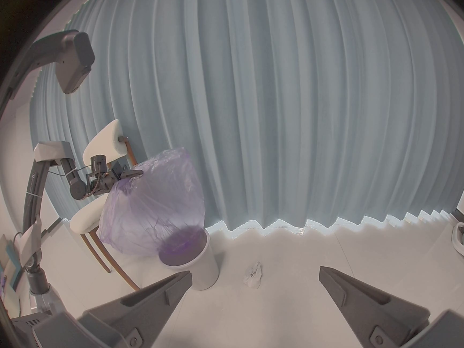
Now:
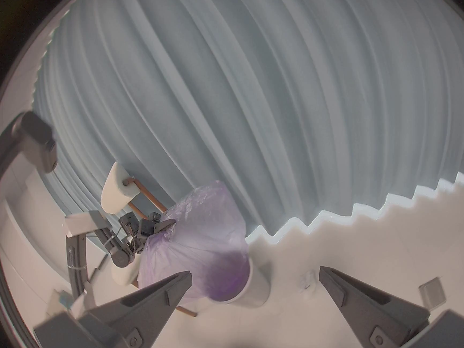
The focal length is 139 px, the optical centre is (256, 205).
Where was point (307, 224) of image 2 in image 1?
[264, 227]
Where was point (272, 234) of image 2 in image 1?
[231, 229]
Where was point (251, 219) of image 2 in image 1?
[216, 210]
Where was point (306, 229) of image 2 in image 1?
[262, 231]
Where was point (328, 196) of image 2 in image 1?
[286, 206]
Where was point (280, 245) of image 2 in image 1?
[236, 240]
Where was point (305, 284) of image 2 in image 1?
[251, 271]
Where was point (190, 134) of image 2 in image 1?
[190, 120]
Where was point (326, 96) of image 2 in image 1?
[301, 125]
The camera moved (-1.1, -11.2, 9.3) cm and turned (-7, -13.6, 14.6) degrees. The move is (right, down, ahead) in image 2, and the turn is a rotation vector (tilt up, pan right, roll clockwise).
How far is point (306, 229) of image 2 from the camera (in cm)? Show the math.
Match in image 1: (262, 231)
Lens distortion: small
Corrected for the turn = (262, 231) rotated by (7, 13.6, -14.6) degrees = (300, 208)
Shift in y = 208 - 229 = -21 px
Pixels from centre = 208 - 205 = 3 px
Depth = (focal length * move down - pixels from centre * move ahead) / shift = (139 * (-11.2) - 3 * 9.3) / (-21) = (-1556.8 - 27.9) / (-21) = -1584.7 / (-21) = 75.5 cm
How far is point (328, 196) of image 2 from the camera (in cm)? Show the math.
Match in image 1: (286, 206)
Lens distortion: too large to triangulate
Estimated depth: about 65.2 cm
